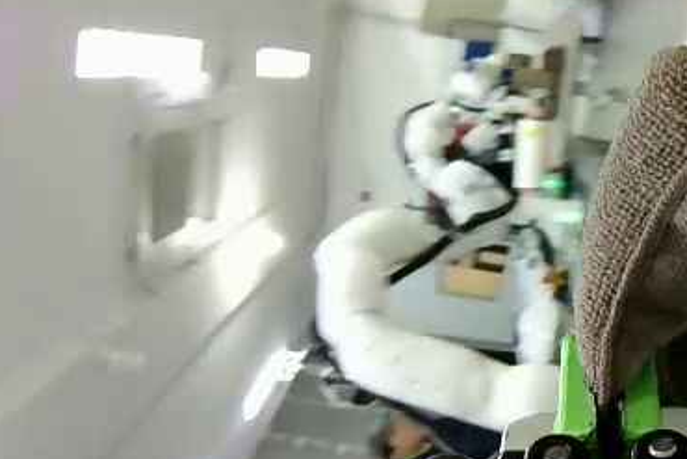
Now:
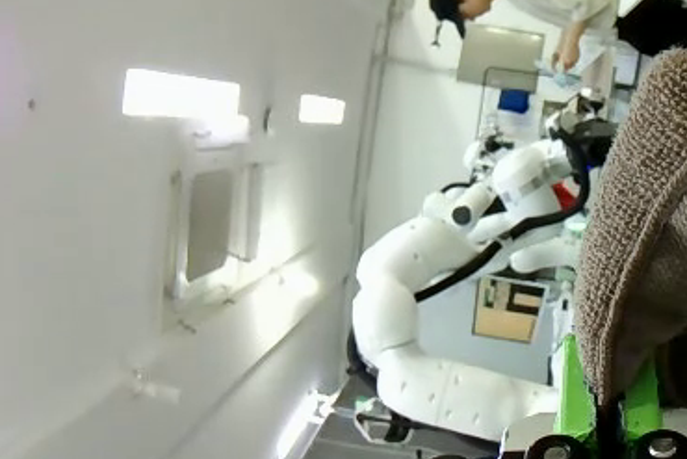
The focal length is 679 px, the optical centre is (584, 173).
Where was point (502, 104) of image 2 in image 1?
[467, 56]
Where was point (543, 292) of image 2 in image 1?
[509, 250]
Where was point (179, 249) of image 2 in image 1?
[140, 212]
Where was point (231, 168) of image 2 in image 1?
[191, 126]
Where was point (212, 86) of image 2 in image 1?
[176, 43]
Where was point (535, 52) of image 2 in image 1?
[499, 4]
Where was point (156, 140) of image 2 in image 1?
[115, 103]
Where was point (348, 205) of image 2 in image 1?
[310, 159]
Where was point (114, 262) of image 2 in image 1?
[75, 231]
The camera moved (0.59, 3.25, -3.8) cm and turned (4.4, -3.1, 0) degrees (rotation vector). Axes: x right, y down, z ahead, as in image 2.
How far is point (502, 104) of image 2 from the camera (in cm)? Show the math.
Match in image 1: (467, 56)
Lens distortion: small
With the camera's turn undone = (467, 56) rotated by (-4.4, 3.1, 0) degrees = (506, 110)
Disparity in y = 110 − 104 = 6 px, too small to triangulate
Depth ≈ 590.4 cm
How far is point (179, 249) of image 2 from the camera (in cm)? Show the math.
Match in image 1: (140, 212)
Lens distortion: too large to triangulate
Depth ≈ 255.1 cm
